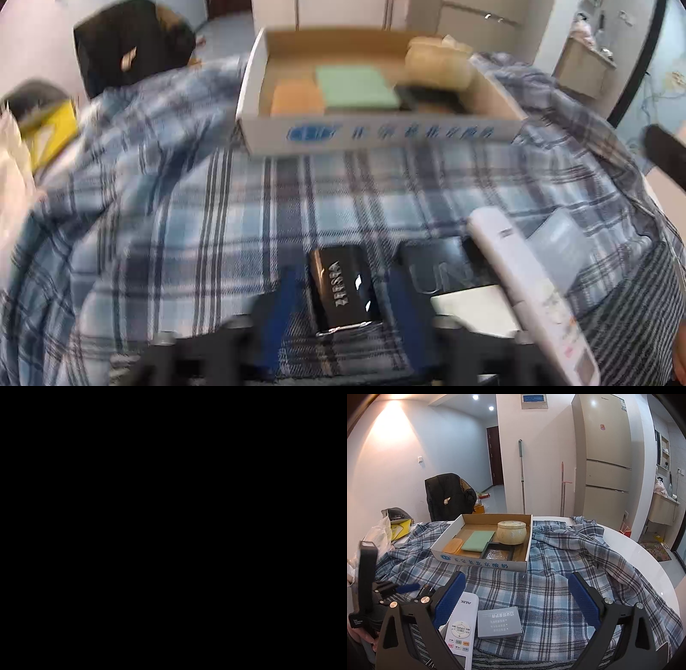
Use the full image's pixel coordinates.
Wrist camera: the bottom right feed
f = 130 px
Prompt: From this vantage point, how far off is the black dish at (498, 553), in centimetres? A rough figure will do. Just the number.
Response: 30

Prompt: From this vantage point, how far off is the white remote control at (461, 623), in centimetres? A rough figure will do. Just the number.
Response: 14

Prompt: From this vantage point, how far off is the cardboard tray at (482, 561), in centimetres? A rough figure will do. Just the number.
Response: 25

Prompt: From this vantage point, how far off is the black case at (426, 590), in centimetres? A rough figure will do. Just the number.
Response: 19

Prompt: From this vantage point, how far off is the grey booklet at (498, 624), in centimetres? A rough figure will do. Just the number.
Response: 15

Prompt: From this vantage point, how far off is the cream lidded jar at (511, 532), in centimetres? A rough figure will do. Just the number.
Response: 29

